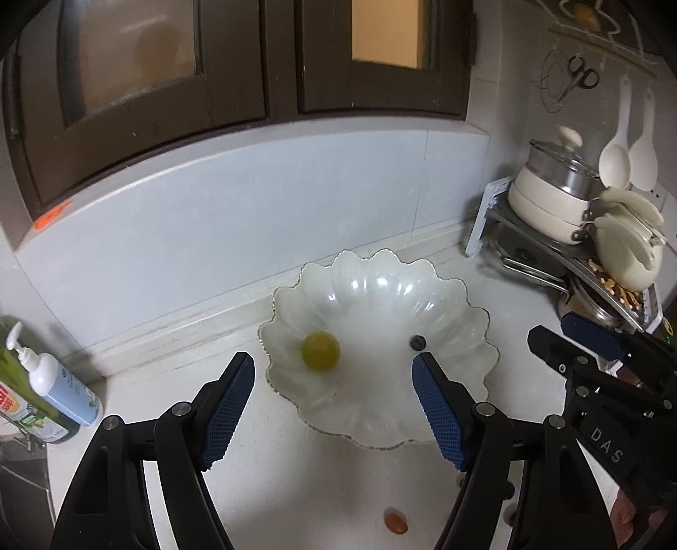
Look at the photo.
The camera sees the surface at [375, 117] at a depth of 35.0 cm.
The estimated depth of the surface at [353, 86] from the camera is 31.2 cm.
Between the surface at [126, 359] and the surface at [339, 85], the distance is 50.0 cm.
Between the surface at [353, 86] and the surface at [375, 117], the distance is 6.1 cm.
Between the surface at [505, 356] and the surface at [503, 171], the distance is 41.1 cm.
The difference in camera distance, the surface at [503, 171] minus the surface at [339, 85], is 19.0 cm.
